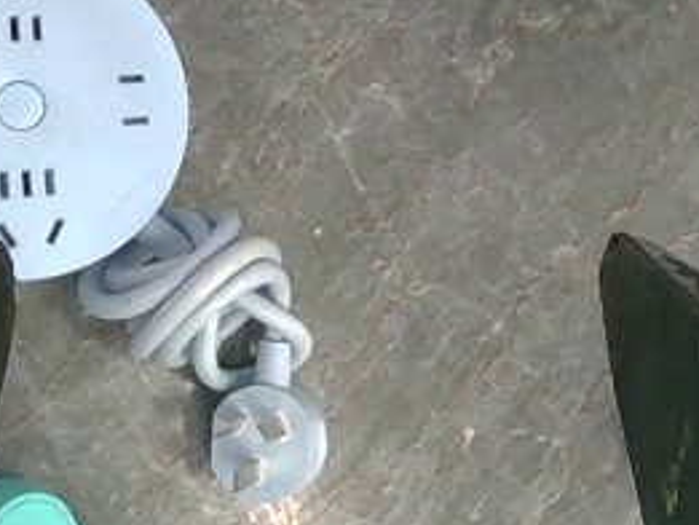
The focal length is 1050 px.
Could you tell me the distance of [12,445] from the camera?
1.072 ft

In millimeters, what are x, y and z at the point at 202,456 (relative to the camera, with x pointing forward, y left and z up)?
(355, 49, -63)

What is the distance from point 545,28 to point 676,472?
32.0 centimetres

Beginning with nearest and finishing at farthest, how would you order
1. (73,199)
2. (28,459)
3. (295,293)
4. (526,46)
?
(73,199)
(28,459)
(295,293)
(526,46)

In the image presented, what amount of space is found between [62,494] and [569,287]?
0.206m

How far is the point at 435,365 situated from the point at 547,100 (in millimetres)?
115

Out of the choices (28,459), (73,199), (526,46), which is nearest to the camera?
(73,199)

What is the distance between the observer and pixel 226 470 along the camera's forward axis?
34.0 cm

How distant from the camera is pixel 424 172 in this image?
39.2cm

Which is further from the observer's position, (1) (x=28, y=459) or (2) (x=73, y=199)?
(1) (x=28, y=459)

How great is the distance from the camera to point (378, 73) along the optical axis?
383 millimetres

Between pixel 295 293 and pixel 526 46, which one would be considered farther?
pixel 526 46

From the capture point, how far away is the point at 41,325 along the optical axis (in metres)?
0.330

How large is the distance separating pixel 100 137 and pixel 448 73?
0.148 meters

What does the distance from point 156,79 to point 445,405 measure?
0.544 feet

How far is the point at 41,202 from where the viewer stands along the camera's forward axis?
29.7 centimetres

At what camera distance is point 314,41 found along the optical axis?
0.370m

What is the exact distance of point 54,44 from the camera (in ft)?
0.980

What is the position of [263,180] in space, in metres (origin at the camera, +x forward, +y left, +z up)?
(0.363, 0.030, 0.029)

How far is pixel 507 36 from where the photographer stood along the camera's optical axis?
40.8cm

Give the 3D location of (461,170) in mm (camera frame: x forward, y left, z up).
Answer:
(399, -42, 36)

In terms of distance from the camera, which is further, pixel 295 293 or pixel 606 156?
pixel 606 156

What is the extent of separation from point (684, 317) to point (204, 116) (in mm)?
256
